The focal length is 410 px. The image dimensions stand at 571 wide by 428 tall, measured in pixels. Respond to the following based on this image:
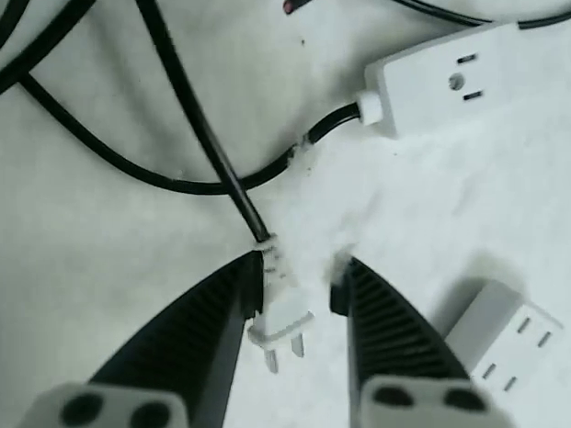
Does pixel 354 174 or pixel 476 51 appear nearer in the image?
pixel 476 51

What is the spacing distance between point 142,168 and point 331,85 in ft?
0.242

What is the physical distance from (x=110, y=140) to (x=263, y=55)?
0.200ft

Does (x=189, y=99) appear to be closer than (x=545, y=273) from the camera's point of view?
Yes

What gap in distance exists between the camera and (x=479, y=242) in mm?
172

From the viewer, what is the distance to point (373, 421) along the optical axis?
0.071 m

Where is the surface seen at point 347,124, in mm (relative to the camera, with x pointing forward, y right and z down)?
(156, 23, -34)

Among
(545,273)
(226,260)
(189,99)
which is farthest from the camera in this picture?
(545,273)

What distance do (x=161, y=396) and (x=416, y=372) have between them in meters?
0.050

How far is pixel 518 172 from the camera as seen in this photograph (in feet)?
0.555

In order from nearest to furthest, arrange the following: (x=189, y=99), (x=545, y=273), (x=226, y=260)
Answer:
(x=189, y=99) < (x=226, y=260) < (x=545, y=273)

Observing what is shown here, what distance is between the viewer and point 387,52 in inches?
6.07

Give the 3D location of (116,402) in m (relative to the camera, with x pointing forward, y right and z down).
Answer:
(0.075, -0.030, 0.034)

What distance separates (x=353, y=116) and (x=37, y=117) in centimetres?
10.7

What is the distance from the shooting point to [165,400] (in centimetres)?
7.6

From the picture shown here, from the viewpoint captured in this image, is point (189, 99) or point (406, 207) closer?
point (189, 99)

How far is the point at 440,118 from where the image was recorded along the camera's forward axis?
142 mm

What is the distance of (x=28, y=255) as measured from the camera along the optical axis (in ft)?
0.480

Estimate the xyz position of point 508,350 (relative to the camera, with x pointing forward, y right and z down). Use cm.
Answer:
(16.3, 8.8, 5.4)

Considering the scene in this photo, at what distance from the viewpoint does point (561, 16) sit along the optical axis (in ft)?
0.519

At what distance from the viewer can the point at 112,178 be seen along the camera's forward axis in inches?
5.77

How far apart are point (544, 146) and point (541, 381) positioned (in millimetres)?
106

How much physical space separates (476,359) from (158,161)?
0.144 metres
